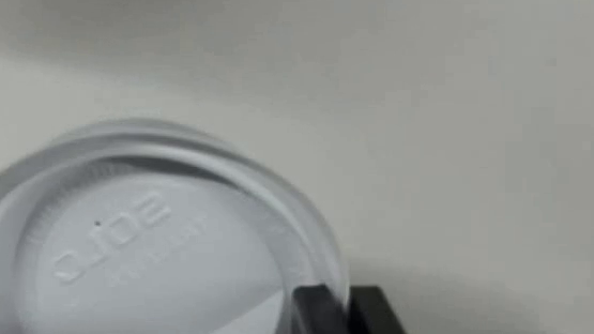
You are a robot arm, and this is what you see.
Give the depth of the spot at pixel (339,46) relative to the camera. Answer in a sentence.
It's 27.6 cm away.
Which one is farther, camera-wise: the spot at pixel (246,72) or the spot at pixel (34,269)? Answer in a sentence.
The spot at pixel (246,72) is further away.
How far is it from the spot at pixel (323,170) over to the spot at pixel (34,269)? Answer in a sentence.
It comes to 13.6 cm.
For this image, determine the depth of the spot at pixel (323,170). Tell me briefly.
Depth: 29.6 cm.
